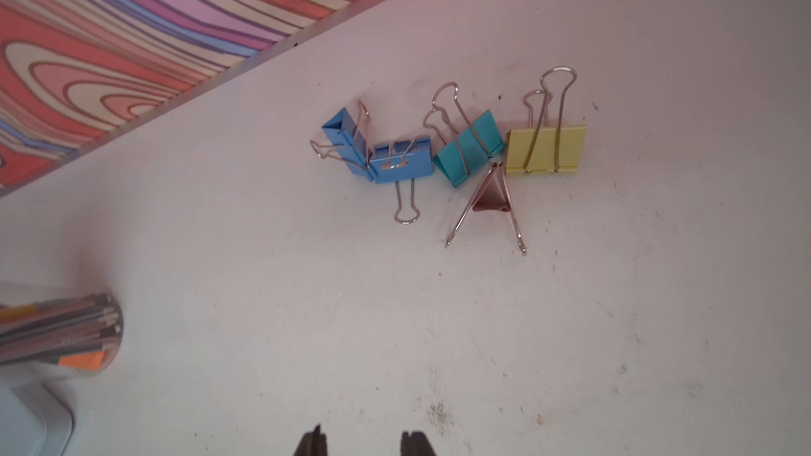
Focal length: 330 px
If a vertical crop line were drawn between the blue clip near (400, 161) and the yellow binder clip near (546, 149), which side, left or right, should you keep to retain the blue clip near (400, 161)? left
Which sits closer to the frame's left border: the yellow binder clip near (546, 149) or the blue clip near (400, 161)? the blue clip
